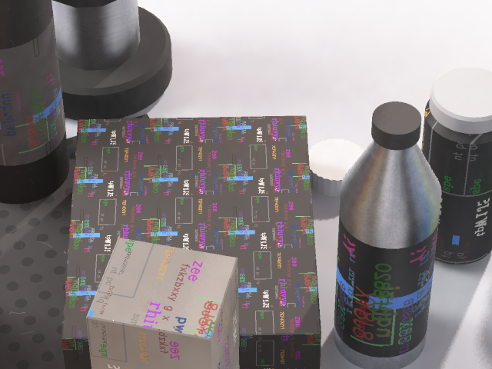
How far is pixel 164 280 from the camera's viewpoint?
0.94 m

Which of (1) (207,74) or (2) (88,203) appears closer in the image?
(2) (88,203)

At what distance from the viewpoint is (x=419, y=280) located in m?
1.08

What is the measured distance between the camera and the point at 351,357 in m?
1.14

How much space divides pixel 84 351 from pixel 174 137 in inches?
7.74

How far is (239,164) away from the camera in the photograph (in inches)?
46.72

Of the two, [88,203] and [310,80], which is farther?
[310,80]

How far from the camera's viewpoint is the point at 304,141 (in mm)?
1204

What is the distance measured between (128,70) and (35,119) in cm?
12.9

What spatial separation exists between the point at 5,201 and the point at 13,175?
29 millimetres

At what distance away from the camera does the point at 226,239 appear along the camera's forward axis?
113.4cm

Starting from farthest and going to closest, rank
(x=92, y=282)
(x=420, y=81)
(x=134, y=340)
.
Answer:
(x=420, y=81) → (x=92, y=282) → (x=134, y=340)

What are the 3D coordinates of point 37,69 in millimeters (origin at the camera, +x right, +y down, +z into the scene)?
(-147, -81, 1171)

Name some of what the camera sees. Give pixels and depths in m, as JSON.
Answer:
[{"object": "jar", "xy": [461, 161], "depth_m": 1.126}, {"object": "cap", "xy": [331, 164], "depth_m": 1.254}]

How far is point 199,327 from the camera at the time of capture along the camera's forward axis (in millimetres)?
911

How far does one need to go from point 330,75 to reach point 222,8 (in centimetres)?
12.5

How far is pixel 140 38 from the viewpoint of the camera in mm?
1332

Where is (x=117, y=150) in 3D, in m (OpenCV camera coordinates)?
(-0.093, -0.025, 1.198)
